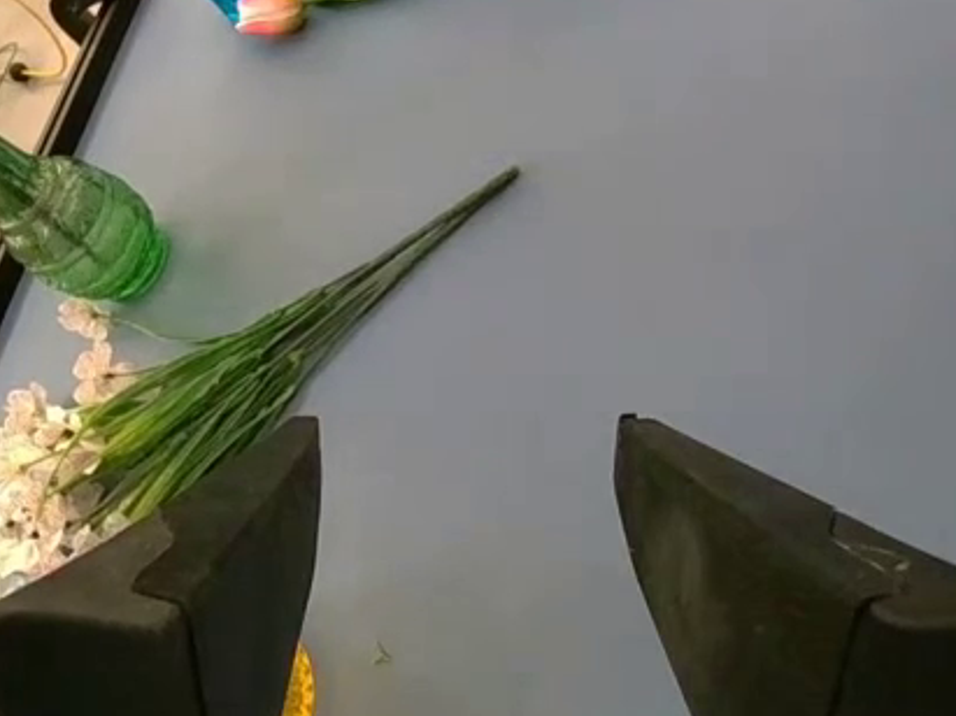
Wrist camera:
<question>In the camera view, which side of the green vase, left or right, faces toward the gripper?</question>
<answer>right</answer>
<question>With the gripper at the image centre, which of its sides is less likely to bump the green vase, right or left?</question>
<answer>right</answer>
